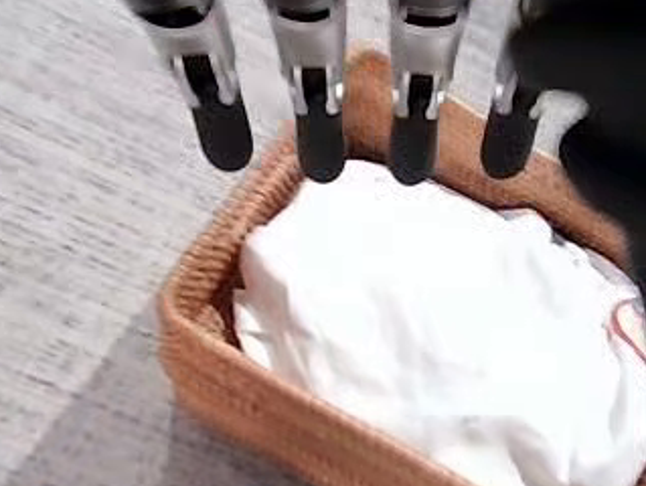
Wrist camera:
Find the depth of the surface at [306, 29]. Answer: about 15.9 cm
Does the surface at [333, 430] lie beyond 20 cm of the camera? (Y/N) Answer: Y
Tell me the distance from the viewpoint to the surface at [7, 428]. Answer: about 48.0 cm
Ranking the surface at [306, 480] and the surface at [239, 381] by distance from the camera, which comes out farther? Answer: the surface at [306, 480]
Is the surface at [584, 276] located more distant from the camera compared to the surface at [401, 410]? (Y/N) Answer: Y
